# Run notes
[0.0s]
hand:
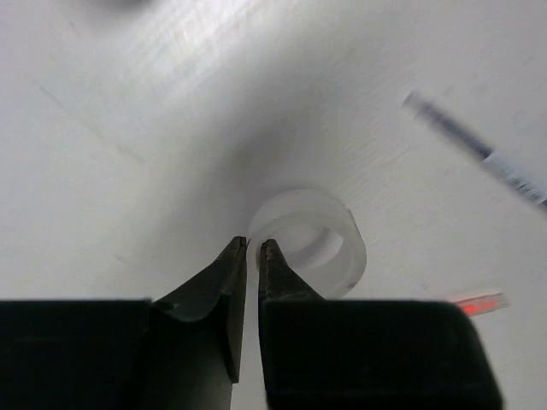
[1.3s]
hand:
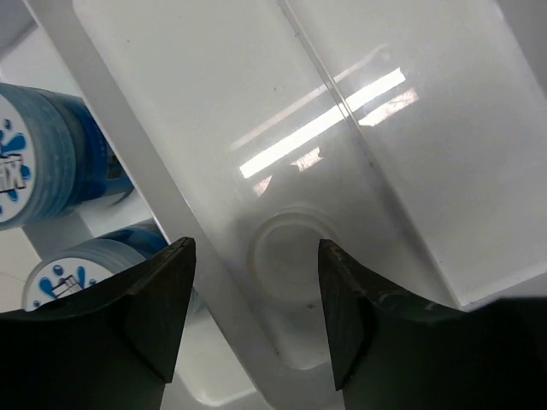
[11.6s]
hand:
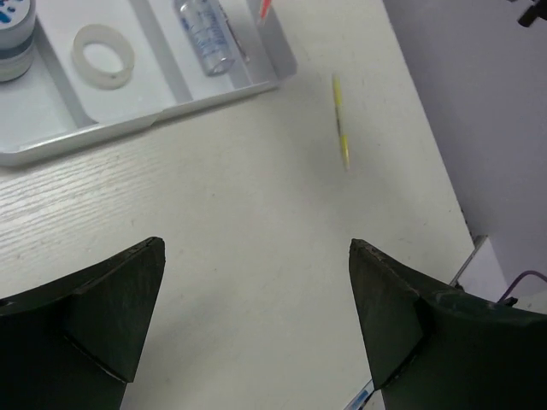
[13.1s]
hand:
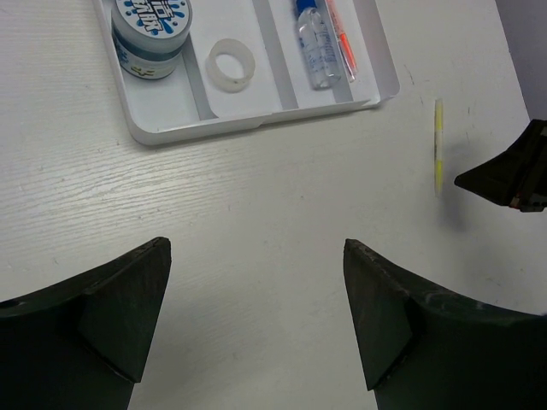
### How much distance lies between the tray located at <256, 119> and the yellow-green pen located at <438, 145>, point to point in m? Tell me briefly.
Best guess: 0.313 m.

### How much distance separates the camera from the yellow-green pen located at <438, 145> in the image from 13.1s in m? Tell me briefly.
Maybe 0.502 m.

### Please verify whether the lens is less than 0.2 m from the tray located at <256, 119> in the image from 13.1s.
no

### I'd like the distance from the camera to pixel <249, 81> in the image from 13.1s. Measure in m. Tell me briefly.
About 0.379 m.

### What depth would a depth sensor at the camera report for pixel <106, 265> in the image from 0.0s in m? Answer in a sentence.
It's roughly 0.196 m from the lens.

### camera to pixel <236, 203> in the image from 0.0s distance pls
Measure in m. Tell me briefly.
Close to 0.185 m.

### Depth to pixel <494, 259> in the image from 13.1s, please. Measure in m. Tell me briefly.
Close to 0.524 m.

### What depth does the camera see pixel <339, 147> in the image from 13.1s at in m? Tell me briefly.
About 0.425 m.

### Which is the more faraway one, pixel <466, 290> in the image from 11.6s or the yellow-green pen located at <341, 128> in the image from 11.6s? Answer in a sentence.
It would be pixel <466, 290> in the image from 11.6s.

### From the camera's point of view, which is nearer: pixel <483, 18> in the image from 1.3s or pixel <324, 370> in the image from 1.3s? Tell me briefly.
Pixel <483, 18> in the image from 1.3s.

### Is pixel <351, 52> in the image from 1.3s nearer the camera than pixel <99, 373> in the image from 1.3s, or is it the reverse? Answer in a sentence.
Pixel <99, 373> in the image from 1.3s is nearer the lens.

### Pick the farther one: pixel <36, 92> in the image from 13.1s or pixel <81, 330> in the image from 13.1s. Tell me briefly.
Probably pixel <36, 92> in the image from 13.1s.

